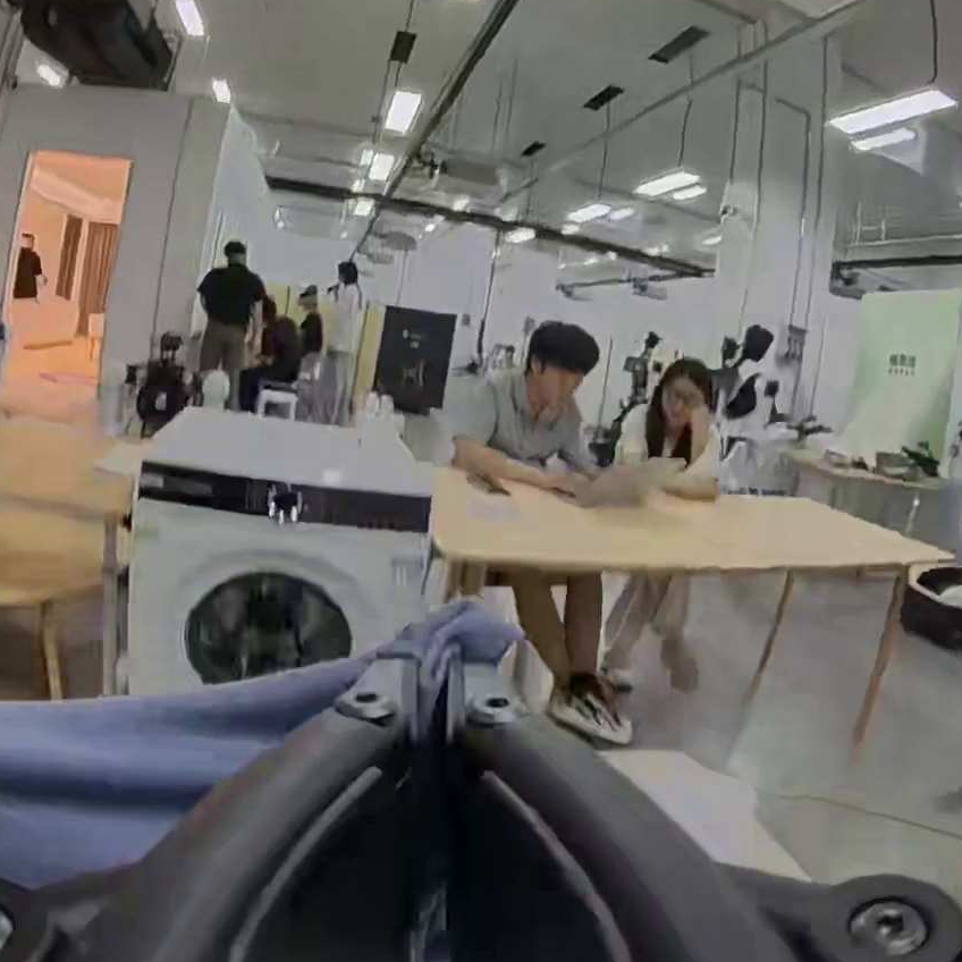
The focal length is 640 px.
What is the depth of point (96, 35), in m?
4.335
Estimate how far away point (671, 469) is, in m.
1.768
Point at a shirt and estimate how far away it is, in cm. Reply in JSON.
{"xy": [486, 406], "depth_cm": 211.7}
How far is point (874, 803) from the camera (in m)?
1.398
